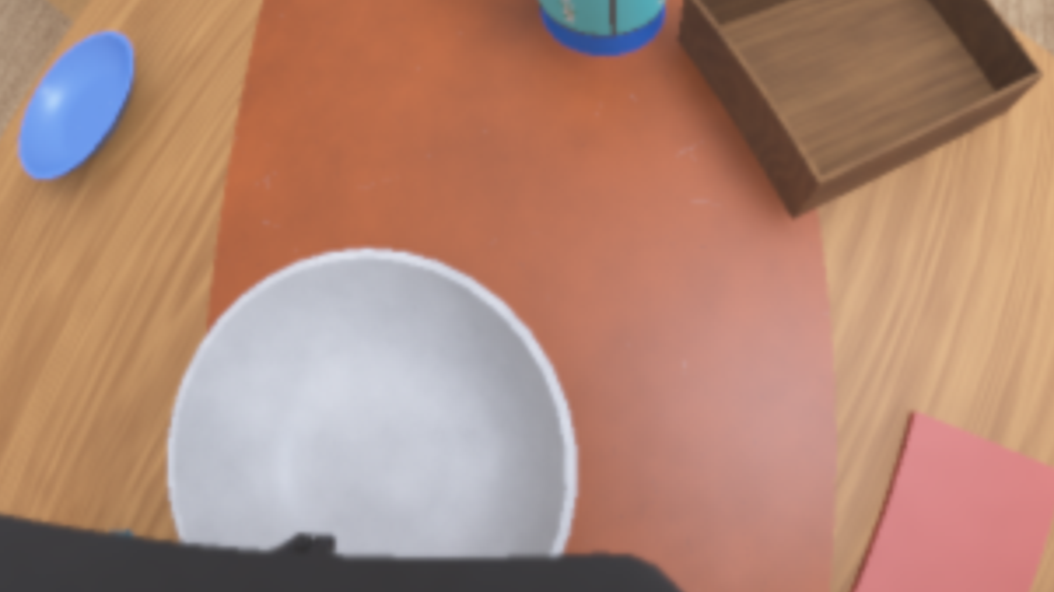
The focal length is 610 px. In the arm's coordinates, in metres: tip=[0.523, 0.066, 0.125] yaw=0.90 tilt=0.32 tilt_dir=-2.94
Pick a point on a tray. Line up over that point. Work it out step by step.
Tray: at (852, 57)
Where the gripper would land: (432, 504)
Gap right in the picture ~ 0.195 m
Gap up in the picture ~ 0.183 m
Picture right, in the arm's axes = (cos(yaw), sin(yaw)) = (cos(0.90), sin(0.90)) = (0.622, 0.783)
Picture up, in the arm's axes = (-sin(yaw), cos(yaw)) = (-0.783, 0.622)
Move = gap right * picture right + gap up * picture up = 0.195 * (0.622, 0.783) + 0.183 * (-0.783, 0.622) = (-0.022, 0.267) m
New position = tip + move = (0.523, 0.066) + (-0.022, 0.267) = (0.501, 0.333) m
Length of the move = sqrt((-0.022)**2 + 0.267**2) = 0.268 m
Lined up before the move (within 0.02 m)? 0.268 >= 0.02, so no
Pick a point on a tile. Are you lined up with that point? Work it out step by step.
Tile: at (950, 548)
Where the gripper would land: (432, 504)
Gap right in the picture ~ 0.209 m
Gap up in the picture ~ -0.030 m
Picture right, in the arm's axes = (cos(yaw), sin(yaw)) = (cos(0.90), sin(0.90)) = (0.622, 0.783)
Picture up, in the arm's axes = (-sin(yaw), cos(yaw)) = (-0.783, 0.622)
Move = gap right * picture right + gap up * picture up = 0.209 * (0.622, 0.783) + (-0.030) * (-0.783, 0.622) = (0.153, 0.145) m
New position = tip + move = (0.523, 0.066) + (0.153, 0.145) = (0.676, 0.211) m
Length of the move = sqrt(0.153**2 + 0.145**2) = 0.211 m
Lined up (within 0.02 m)? 0.211 >= 0.02, so no
